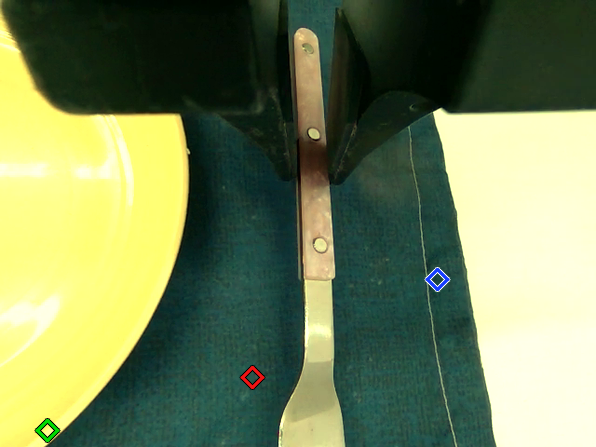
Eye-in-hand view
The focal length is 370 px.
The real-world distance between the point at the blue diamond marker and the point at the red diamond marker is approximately 90 mm.
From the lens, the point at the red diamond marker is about 135 mm away.
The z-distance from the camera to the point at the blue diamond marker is 163 mm.
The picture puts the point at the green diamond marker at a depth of 102 mm.
